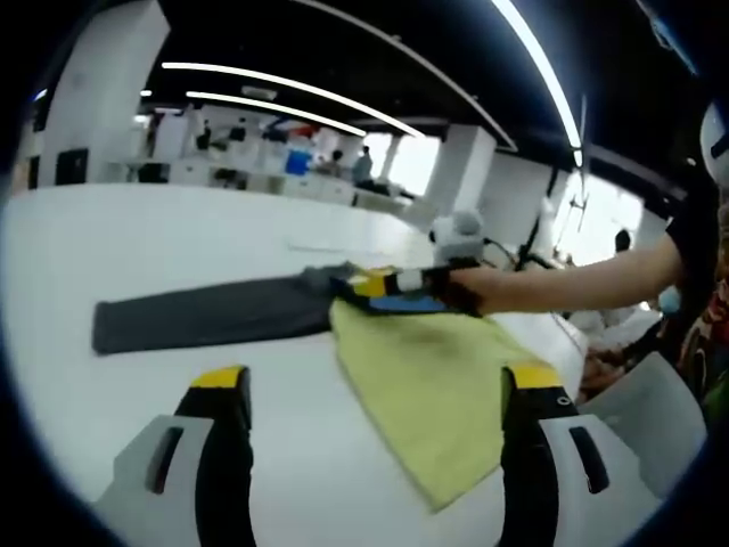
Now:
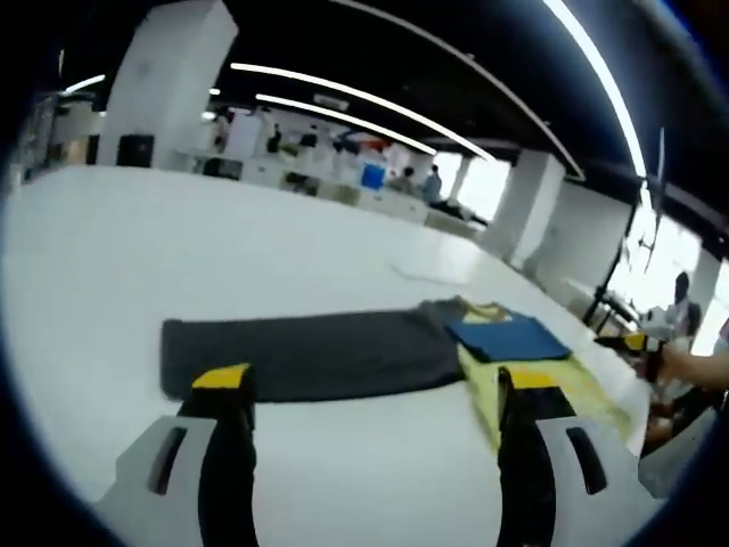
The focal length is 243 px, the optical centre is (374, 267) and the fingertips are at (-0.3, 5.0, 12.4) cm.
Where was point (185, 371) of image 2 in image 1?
[115, 335]
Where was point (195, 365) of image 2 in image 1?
[122, 330]
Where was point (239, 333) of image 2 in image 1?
[156, 304]
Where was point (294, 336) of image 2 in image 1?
[196, 303]
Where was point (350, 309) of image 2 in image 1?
[245, 278]
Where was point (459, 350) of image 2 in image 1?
[333, 306]
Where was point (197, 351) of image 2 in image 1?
[124, 320]
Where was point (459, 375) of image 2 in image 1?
[324, 326]
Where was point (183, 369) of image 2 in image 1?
[114, 334]
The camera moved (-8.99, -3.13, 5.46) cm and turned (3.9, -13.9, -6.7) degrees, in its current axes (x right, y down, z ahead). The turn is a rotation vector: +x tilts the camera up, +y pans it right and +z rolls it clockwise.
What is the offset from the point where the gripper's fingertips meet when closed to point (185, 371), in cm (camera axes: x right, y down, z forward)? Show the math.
Same point in image 1: (115, 335)
Lens distortion: too large to triangulate
Estimated depth: about 13.7 cm
Right of the camera: about -15.2 cm
Down from the camera: about 8.4 cm
Offset = (right, down, depth) - fingertips = (-15.2, 8.4, 13.7) - (-0.3, 5.0, 12.4) = (-14.9, 3.4, 1.3) cm
Between the fingers? no
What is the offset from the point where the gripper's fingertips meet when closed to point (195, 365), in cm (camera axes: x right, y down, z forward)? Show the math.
Same point in image 1: (122, 330)
Lens distortion: too large to triangulate
Estimated depth: about 14.7 cm
Right of the camera: about -14.8 cm
Down from the camera: about 8.0 cm
Offset = (right, down, depth) - fingertips = (-14.8, 8.0, 14.7) - (-0.3, 5.0, 12.4) = (-14.5, 3.0, 2.3) cm
Between the fingers? no
